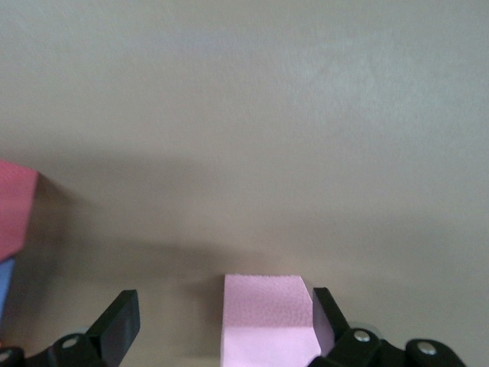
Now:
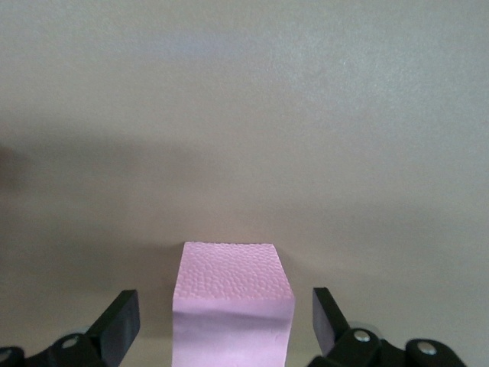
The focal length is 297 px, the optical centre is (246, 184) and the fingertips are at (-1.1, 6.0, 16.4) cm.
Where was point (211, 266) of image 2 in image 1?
[249, 297]
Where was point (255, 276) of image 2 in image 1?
[288, 306]
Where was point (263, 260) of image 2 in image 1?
[293, 291]
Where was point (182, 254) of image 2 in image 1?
[225, 286]
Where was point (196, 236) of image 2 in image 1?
[233, 269]
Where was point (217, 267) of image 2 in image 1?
[254, 297]
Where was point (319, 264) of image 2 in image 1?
[339, 289]
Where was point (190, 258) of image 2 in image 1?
[232, 290]
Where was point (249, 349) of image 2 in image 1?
out of view
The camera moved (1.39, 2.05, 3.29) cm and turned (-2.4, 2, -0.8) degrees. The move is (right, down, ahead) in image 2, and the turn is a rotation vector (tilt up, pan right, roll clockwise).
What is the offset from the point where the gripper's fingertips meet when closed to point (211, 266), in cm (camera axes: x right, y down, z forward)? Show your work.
In image 1: (249, 297)
Lens distortion: small
With the camera's turn undone = (249, 297) rotated by (2.4, -2, 0.8) degrees = (237, 283)
Parallax in x = 237 − 211 = 26 px
Pixels from centre = 237 − 246 = -9 px
Depth = (focal length × move right − pixels from centre × move ahead) / parallax = (297 × 1.39 − (-9) × 3.29) / 26 = (412.83 − (-29.61)) / 26 = 442.44 / 26 = 17.0 cm
Right of the camera = (x − centre x) × depth / focal length = (211 − 246) × 17.0 / 297 = -2.0 cm
Down from the camera = (y − centre y) × depth / focal length = (266 − 184) × 17.0 / 297 = 4.7 cm
Offset = (right, down, depth) − fingertips = (-2.0, 4.7, 17.0) − (-1.1, 6.0, 16.4) = (-0.9, -1.3, 0.6) cm
Between the fingers? maybe
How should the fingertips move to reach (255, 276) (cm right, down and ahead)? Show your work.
In image 1: (288, 306)
Lens distortion: small
With the camera's turn undone = (288, 306) rotated by (2.4, -2, 0.8) degrees = (275, 292)
Parallax in x = 275 − 255 = 20 px
Pixels from centre = 275 − 246 = 29 px
Depth = (focal length × move right − pixels from centre × move ahead) / parallax = (297 × 1.39 − 29 × 3.29) / 20 = (412.83 − 95.41) / 20 = 317.42 / 20 = 15.9 cm
Right of the camera = (x − centre x) × depth / focal length = (255 − 246) × 15.9 / 297 = 0.5 cm
Down from the camera = (y − centre y) × depth / focal length = (276 − 184) × 15.9 / 297 = 4.9 cm
Offset = (right, down, depth) − fingertips = (0.5, 4.9, 15.9) − (-1.1, 6.0, 16.4) = (1.6, -1.1, -0.5) cm
Between the fingers? maybe
